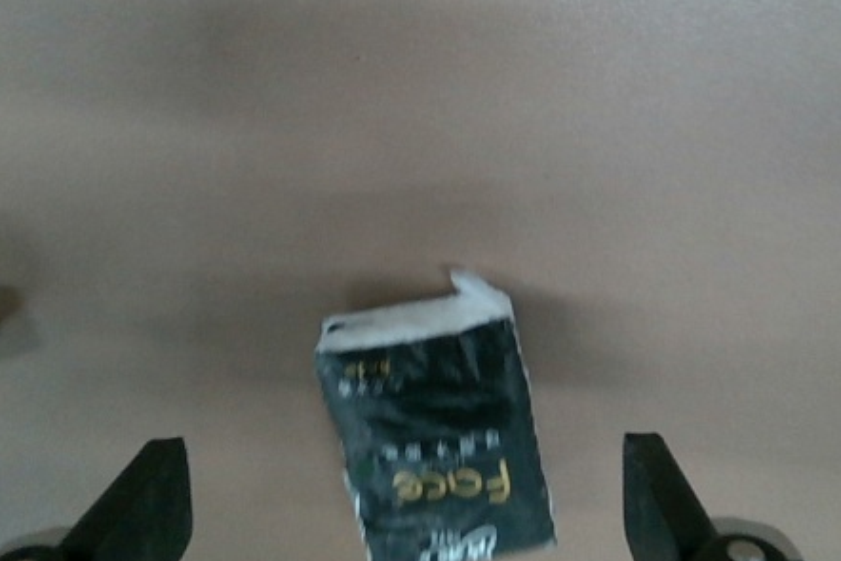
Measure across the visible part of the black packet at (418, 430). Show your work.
Real size ≈ 5.0 cm
Endpoints: (342, 450), (532, 401)
Size in pixels = √((532 - 342)² + (450 - 401)²) = 196 px
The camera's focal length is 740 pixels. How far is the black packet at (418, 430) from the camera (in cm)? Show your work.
Depth = focal length · real size / size in pixels = 740 · 5.0 / 196 = 18.9 cm
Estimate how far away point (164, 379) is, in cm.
21.8
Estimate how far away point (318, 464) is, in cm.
22.5
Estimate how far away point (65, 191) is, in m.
0.203
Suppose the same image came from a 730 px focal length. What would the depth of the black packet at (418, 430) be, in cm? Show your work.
Depth = focal length · real size / size in pixels = 730 · 5.0 / 196 = 18.6 cm
